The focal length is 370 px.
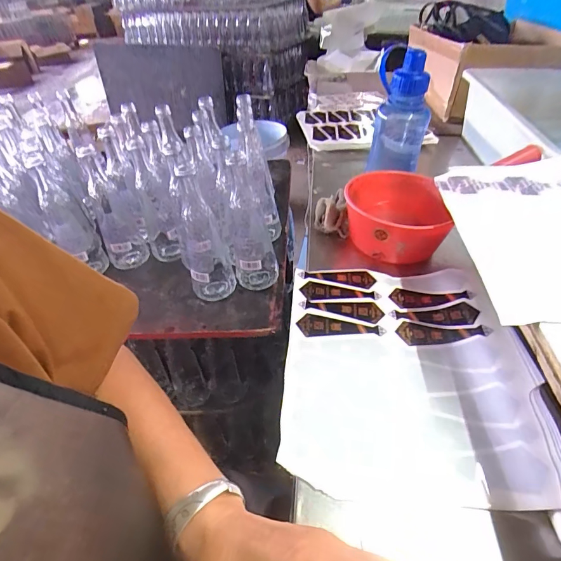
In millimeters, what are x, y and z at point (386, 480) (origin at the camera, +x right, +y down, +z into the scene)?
(96, 181, 339)

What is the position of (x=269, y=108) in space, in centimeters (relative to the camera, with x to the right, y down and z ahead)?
(-6.9, -106.8, 231.2)

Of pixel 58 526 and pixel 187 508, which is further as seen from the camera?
pixel 187 508

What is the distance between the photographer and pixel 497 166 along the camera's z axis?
0.588 meters

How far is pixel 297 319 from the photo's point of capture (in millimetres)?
473

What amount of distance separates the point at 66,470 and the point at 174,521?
0.281 feet

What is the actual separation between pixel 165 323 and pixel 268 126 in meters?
1.445

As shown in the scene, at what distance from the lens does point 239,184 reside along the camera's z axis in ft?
1.705

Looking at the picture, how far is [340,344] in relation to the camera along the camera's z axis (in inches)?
17.53

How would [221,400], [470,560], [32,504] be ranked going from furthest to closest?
[221,400], [470,560], [32,504]

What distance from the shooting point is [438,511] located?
0.319 metres

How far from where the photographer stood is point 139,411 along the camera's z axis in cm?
29.6

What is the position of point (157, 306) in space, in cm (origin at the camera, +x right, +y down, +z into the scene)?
(-19.7, 4.2, 59.5)

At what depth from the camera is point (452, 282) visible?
0.520 m

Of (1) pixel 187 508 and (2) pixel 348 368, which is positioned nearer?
(1) pixel 187 508

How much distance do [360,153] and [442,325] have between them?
1.770 feet

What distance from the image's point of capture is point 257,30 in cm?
200.5

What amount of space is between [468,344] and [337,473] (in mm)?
223

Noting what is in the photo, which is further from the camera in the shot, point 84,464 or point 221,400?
point 221,400

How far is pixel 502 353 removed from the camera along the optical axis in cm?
41.8

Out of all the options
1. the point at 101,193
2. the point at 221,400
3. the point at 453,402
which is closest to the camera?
the point at 453,402

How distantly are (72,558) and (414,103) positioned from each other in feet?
2.224

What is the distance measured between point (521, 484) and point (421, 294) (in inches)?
9.68
